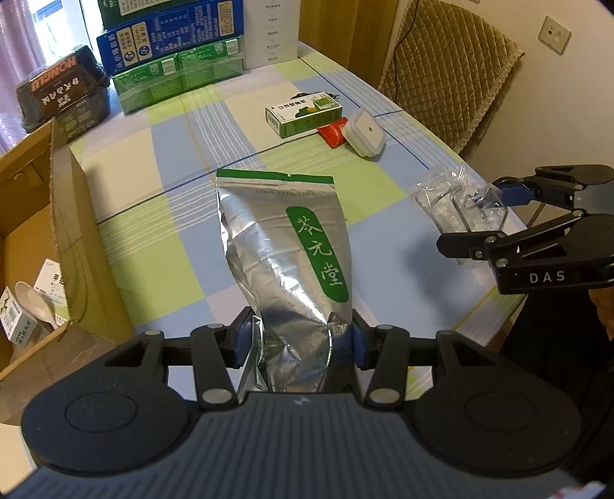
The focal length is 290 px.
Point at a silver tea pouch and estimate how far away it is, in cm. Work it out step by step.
Location: (282, 224)
Edge pixels: (237, 283), (350, 271)
Size in the image = sqrt((350 - 237)**2 + (283 - 271)**2) = 114 px
Real size ~ 5.5 cm
Depth = focal length * real size / size in the image = 290 * 5.5 / 114 = 14.0 cm
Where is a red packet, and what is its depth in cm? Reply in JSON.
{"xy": [331, 132], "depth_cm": 41.6}
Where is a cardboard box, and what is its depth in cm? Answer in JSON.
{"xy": [156, 35], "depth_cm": 35.8}
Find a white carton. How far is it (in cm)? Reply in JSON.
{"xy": [269, 21], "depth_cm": 46.0}
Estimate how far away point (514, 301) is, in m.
0.295
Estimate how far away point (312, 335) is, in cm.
11.7
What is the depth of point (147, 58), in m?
0.385
